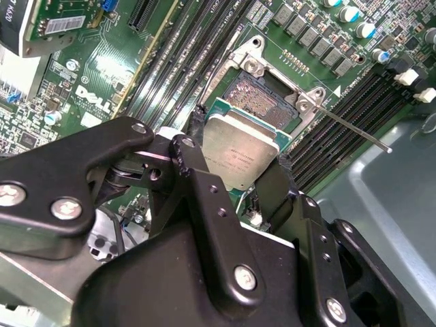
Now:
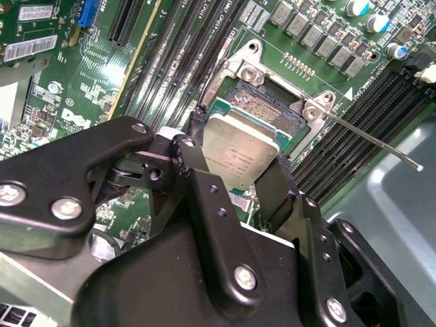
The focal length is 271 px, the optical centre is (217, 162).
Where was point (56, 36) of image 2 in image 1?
[84, 17]
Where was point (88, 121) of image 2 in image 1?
[100, 99]
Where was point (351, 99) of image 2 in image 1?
[339, 95]
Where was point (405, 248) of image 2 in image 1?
[376, 227]
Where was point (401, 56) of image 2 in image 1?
[384, 60]
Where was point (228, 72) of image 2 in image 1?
[232, 63]
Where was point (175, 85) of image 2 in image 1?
[184, 71]
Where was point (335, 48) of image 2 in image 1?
[328, 48]
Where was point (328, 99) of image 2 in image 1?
[318, 94]
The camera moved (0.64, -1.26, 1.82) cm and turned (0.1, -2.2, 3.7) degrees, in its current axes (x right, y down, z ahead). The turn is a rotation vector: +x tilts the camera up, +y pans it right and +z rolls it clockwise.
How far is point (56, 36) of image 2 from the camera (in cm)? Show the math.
Match in image 1: (84, 17)
Lens distortion: small
With the camera's turn undone = (84, 17) rotated by (-0.1, 2.2, -3.7) degrees = (88, 29)
Disparity in x = 88 − 56 = 32 px
Pixels from centre = 88 − 217 = -129 px
Depth = (focal length × move right − pixels from centre × move ahead) ÷ disparity = (271 × 0.64 − (-129) × 1.82) ÷ 32 = (173.44 − (-234.78)) ÷ 32 = 408.22 ÷ 32 = 12.8 cm
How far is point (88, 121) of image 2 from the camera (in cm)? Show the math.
Match in image 1: (100, 99)
Lens distortion: small
With the camera's turn undone = (100, 99) rotated by (-0.1, 2.2, -3.7) degrees = (108, 108)
Disparity in x = 108 − 88 = 20 px
Pixels from centre = 108 − 217 = -109 px
Depth = (focal length × move right − pixels from centre × move ahead) ÷ disparity = (271 × 0.64 − (-109) × 1.82) ÷ 20 = (173.44 − (-198.38)) ÷ 20 = 371.82 ÷ 20 = 18.6 cm
